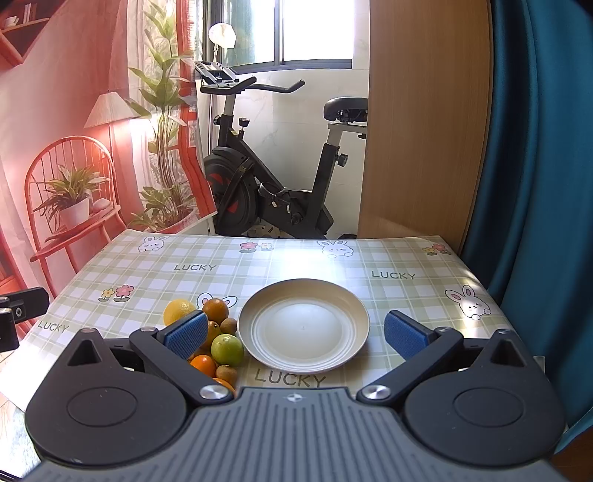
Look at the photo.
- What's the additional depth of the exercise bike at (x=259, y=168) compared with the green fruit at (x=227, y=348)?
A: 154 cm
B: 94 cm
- B
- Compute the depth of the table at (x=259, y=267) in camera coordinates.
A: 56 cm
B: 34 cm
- A
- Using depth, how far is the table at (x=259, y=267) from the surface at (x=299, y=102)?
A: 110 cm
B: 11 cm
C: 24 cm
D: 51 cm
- A
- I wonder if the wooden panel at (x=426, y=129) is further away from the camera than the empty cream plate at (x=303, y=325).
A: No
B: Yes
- B
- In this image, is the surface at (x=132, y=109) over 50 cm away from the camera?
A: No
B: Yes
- B
